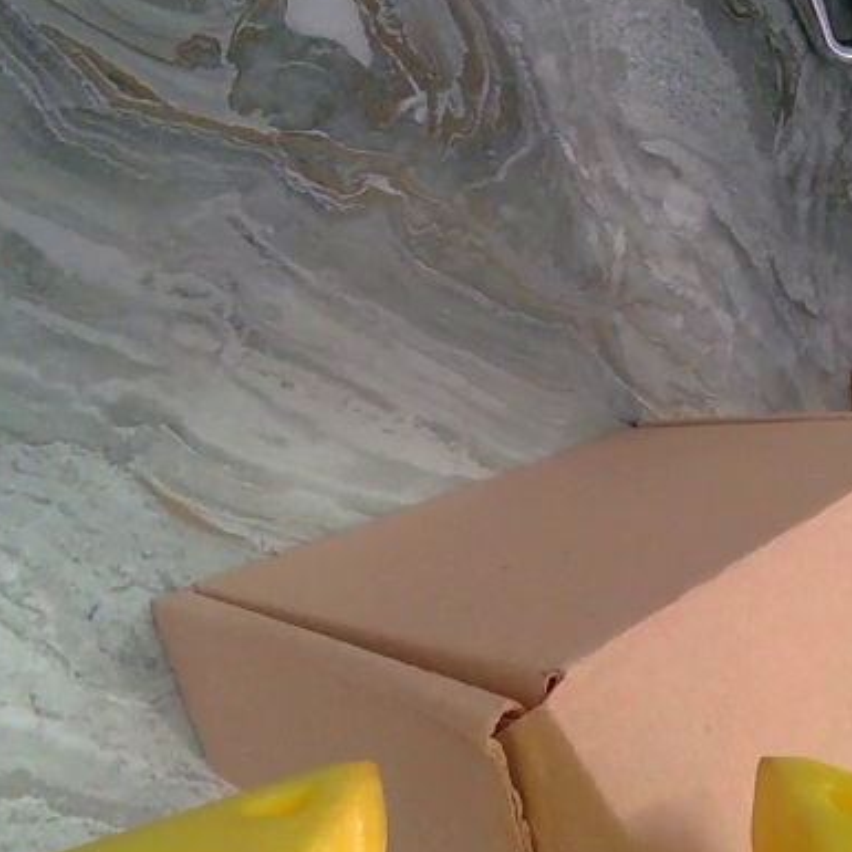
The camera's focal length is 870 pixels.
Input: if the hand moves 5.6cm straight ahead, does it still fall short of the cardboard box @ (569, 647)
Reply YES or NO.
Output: NO
